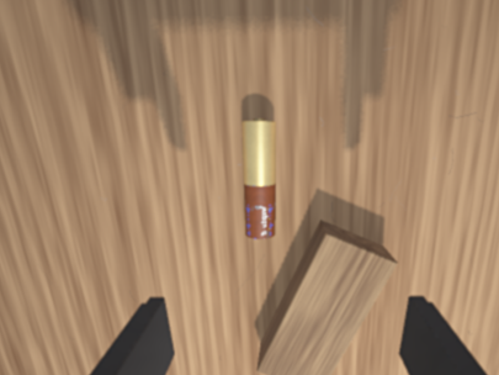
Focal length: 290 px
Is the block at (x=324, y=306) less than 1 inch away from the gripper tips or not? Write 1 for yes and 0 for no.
0
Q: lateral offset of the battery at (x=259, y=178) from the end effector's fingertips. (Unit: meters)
0.014 meters left, approximately.
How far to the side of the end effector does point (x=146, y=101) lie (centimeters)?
It comes to 7.9 centimeters left.
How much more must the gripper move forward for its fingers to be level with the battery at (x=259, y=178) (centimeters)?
I'd say 7.1 centimeters.
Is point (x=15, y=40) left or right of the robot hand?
It's left for point (x=15, y=40).
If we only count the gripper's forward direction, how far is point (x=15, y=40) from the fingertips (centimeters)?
9.5 centimeters from the fingertips.
